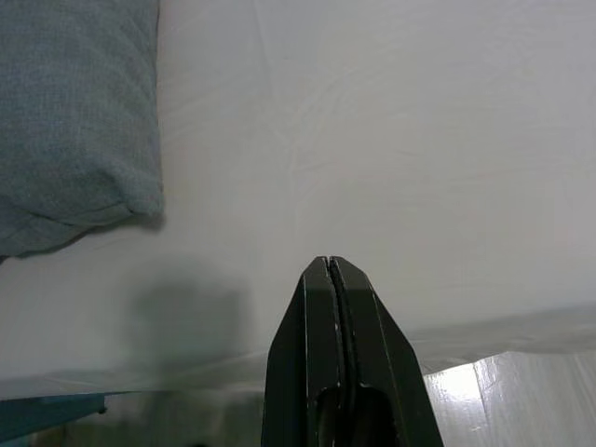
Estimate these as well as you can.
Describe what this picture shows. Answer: A dark gripper points over a white fabric-covered surface with a blue-grey cushion at the upper left and some shiny floor visible along the bottom.
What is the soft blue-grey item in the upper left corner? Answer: A pillow or cushion
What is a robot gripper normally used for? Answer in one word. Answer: Grasping
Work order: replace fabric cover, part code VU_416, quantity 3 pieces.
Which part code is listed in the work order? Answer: VU_416
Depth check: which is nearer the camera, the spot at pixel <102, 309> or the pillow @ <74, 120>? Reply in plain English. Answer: Out of the spot at pixel <102, 309> and the pillow @ <74, 120>, closest to the camera is the pillow @ <74, 120>.
